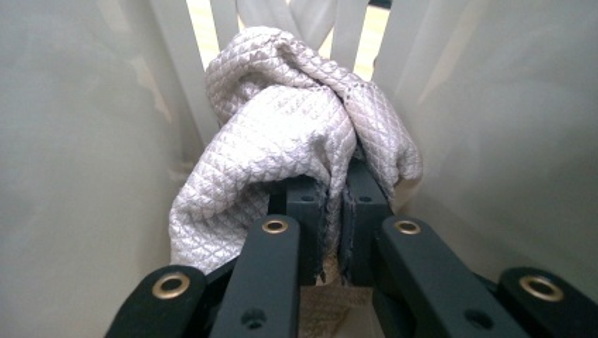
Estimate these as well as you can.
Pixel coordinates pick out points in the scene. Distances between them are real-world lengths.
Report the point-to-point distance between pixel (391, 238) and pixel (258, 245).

2.9 cm

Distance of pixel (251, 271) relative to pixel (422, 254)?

3.5 cm

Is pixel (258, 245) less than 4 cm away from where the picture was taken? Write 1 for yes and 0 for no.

0

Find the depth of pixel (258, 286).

5.4 cm

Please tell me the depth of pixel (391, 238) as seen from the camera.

6.8 cm

